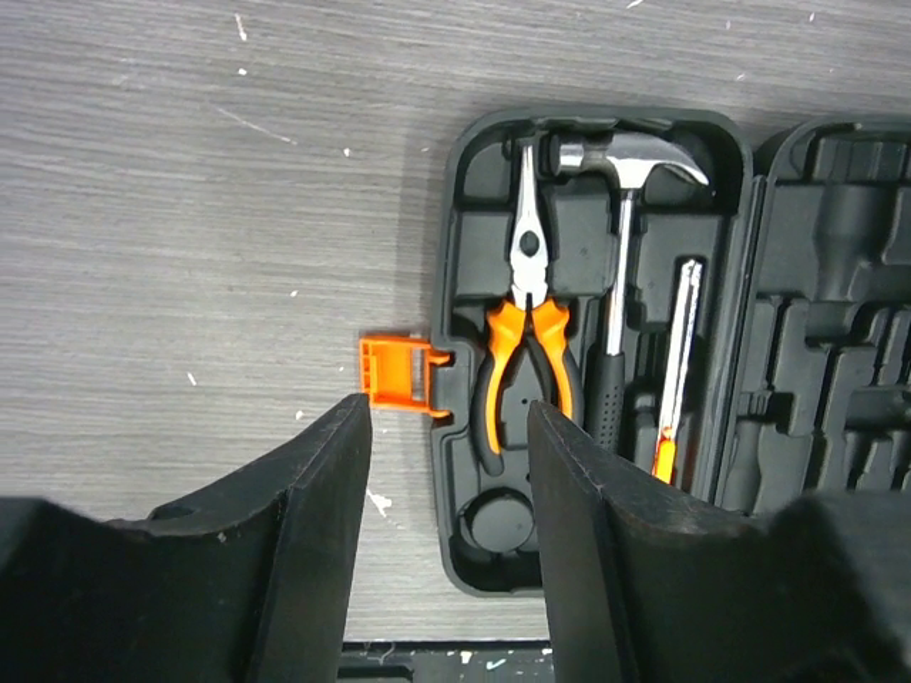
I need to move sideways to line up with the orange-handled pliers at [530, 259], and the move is 0.04 m right.
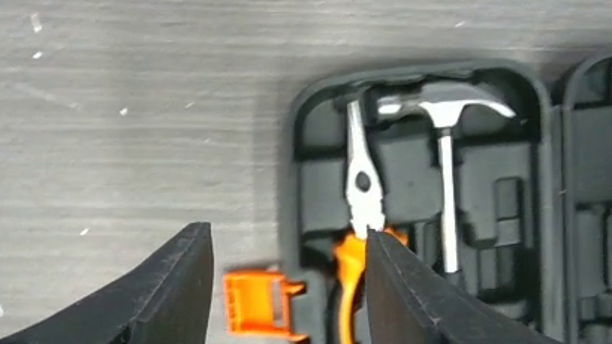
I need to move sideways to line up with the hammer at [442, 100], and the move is 0.08 m right.
